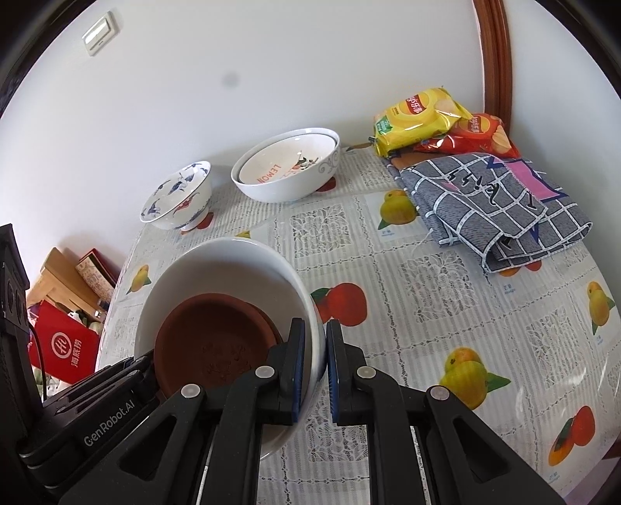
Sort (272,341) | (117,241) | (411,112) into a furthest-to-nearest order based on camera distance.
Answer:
(117,241), (411,112), (272,341)

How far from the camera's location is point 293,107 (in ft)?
1.353

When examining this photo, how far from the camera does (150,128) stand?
37.9 centimetres

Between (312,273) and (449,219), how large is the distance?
0.574 ft

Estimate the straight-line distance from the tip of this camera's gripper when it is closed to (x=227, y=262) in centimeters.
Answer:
6.5

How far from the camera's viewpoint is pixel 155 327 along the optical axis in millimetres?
127

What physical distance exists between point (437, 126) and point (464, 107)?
0.842ft

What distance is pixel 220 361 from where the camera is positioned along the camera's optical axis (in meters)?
0.119

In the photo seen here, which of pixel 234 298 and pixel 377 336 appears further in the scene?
pixel 377 336

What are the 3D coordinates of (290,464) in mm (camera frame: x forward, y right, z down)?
(167, -24, 188)

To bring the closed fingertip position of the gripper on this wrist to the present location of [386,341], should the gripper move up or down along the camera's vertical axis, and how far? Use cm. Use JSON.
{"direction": "down", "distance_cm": 3.9}

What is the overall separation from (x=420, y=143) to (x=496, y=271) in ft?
0.907

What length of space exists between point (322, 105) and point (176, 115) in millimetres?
315

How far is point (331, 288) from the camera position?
275 mm

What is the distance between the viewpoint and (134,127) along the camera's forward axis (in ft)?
1.194

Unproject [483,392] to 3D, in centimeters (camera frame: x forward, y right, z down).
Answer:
(15.9, 15.7, 11.9)

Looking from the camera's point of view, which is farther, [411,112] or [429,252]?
[411,112]

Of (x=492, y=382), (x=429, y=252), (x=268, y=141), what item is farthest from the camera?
(x=268, y=141)

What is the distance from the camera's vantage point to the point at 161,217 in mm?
349

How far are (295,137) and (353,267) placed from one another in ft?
1.016

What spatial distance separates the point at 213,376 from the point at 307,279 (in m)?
0.188

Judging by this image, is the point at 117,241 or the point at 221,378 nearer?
the point at 221,378

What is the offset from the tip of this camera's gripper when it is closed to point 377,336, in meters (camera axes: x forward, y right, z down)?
(0.098, 0.061, 0.035)

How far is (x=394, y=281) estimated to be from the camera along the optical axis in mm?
257

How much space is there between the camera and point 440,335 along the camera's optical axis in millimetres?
208

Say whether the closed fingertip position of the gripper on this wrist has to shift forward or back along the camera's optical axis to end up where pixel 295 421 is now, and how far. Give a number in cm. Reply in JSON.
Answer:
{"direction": "back", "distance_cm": 6.4}

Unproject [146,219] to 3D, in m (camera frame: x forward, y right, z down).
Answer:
(0.380, -0.333, -0.090)
